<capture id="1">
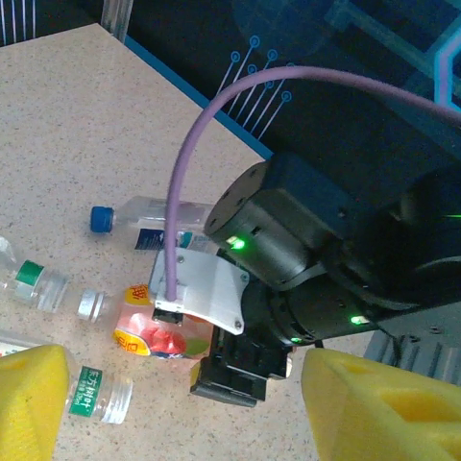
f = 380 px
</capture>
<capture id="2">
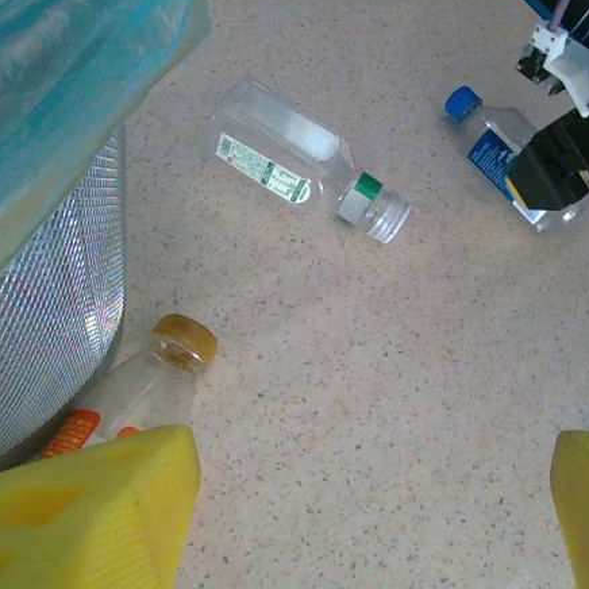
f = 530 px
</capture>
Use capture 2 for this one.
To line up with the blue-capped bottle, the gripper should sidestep right.
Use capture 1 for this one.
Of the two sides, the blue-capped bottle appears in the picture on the left.
